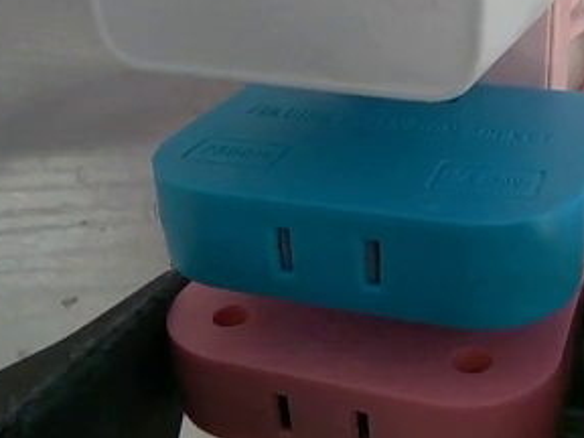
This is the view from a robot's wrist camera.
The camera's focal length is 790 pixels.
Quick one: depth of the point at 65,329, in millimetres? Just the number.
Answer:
207
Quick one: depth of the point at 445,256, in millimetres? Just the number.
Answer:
101
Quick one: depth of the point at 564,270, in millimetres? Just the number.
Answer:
104
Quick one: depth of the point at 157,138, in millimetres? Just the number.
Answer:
205
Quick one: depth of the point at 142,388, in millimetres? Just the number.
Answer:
123
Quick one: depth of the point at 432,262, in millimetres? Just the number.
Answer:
102
